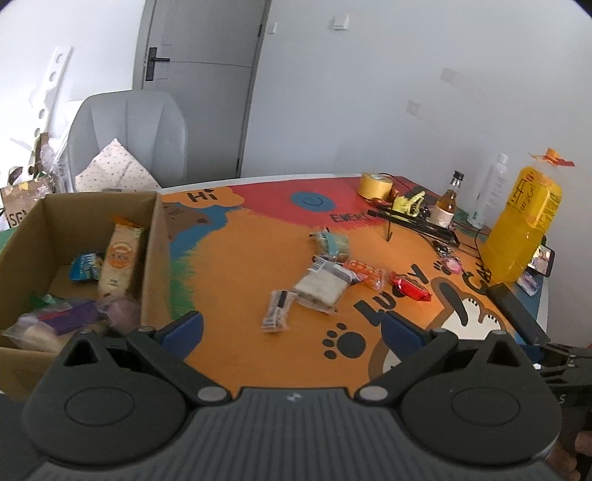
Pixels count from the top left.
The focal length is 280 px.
Input: distance from camera to the point at (269, 134)? Report lengths in inches. No need to be exact.
Output: ~68 inches
Input: Say which is nearer to the lens: the point at (124, 199) or the point at (316, 225).
Output: The point at (124, 199)
Input: please estimate depth for the point at (390, 103)
Report lengths in inches. No need to be exact.
Output: ~38 inches
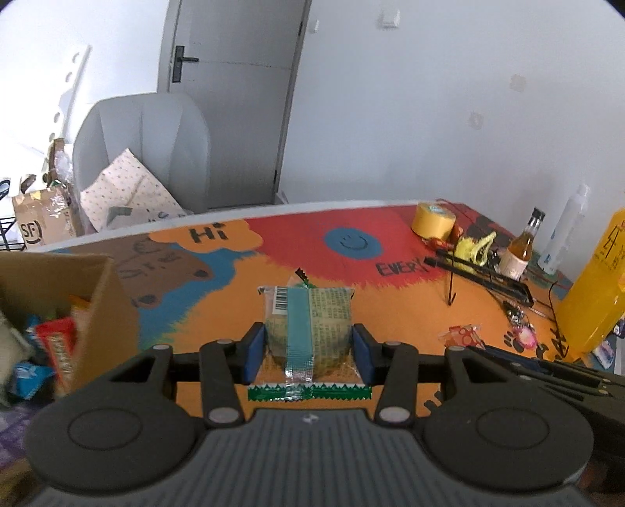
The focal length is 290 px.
Input: distance from camera to the point at (221, 64)? Report lengths in inches. No need to be exact.
Output: ~55 inches
Input: Say which is nearer to the lens: the point at (314, 145) or the point at (388, 360).
Output: The point at (388, 360)
Input: please estimate depth for the point at (492, 364)
Report lengths in inches. No need to be exact.
Output: ~3 inches
